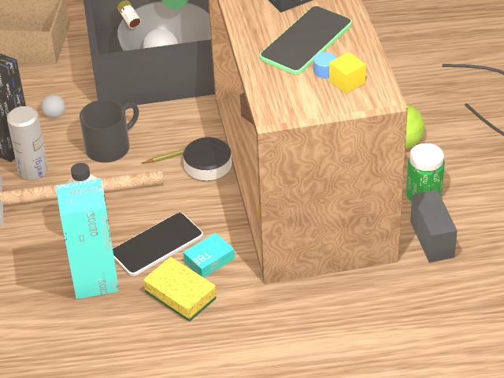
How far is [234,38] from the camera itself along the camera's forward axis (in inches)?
83.41

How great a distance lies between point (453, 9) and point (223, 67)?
53.8cm

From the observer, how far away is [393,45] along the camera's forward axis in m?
2.618

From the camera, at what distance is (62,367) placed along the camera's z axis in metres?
2.074

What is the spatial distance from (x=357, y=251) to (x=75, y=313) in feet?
1.526

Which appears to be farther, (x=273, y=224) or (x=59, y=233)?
(x=59, y=233)

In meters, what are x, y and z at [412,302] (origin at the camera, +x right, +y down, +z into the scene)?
(0.256, 0.181, 2.144)

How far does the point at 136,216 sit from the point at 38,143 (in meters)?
0.216

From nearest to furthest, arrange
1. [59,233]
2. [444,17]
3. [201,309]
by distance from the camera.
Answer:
[201,309] → [59,233] → [444,17]

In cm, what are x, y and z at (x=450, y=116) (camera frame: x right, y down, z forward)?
(36.4, -13.2, 246.1)

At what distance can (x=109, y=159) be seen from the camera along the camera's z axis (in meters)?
2.401

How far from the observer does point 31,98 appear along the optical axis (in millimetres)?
2541

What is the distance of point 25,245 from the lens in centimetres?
226.5

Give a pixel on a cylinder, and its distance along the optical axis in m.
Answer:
[323, 64], 2.025 m

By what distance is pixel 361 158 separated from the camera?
202.7 cm

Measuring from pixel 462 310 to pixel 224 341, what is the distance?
0.382 meters

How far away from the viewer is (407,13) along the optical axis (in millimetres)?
2690

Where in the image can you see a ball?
[53, 105]

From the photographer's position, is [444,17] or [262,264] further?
[444,17]
